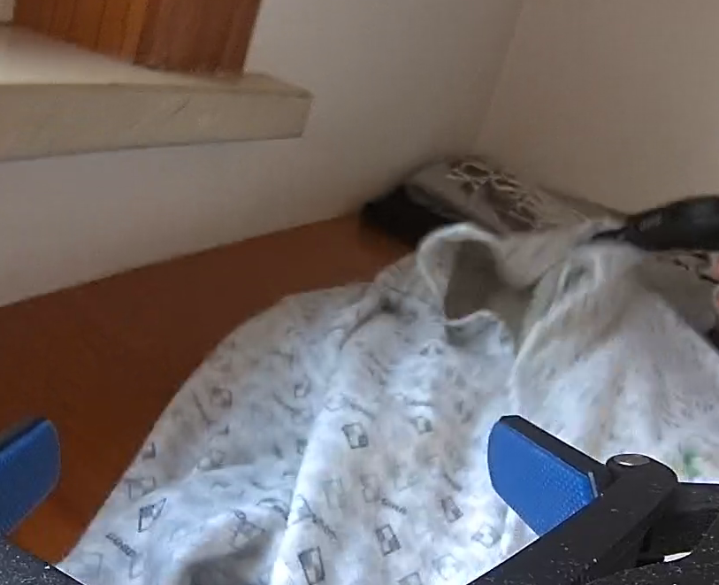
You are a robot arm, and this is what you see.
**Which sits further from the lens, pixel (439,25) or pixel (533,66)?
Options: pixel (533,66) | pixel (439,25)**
pixel (533,66)

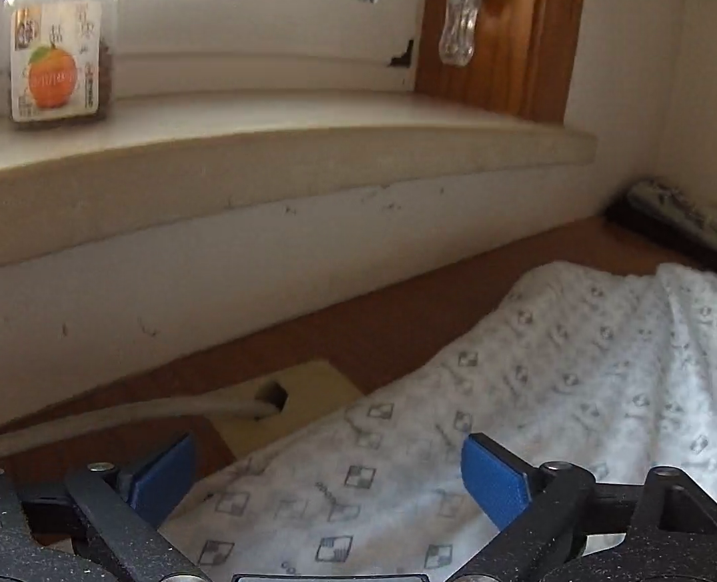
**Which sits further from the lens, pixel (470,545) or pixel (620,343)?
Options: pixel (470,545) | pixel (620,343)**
pixel (620,343)

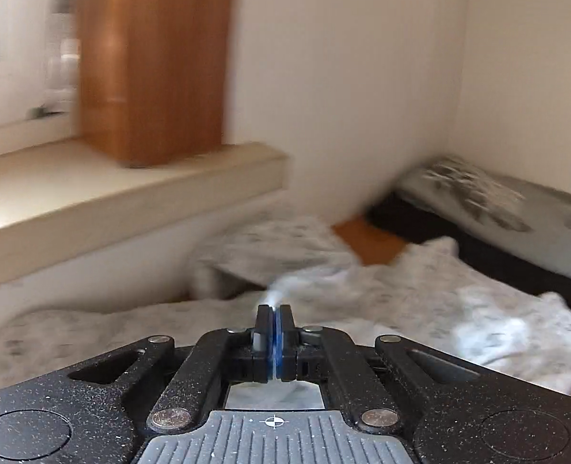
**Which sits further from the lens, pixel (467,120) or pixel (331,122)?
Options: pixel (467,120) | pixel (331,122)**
pixel (467,120)

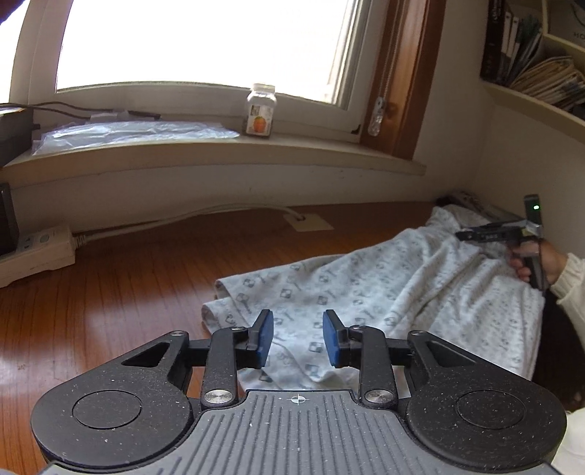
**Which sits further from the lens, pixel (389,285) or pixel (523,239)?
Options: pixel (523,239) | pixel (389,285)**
pixel (523,239)

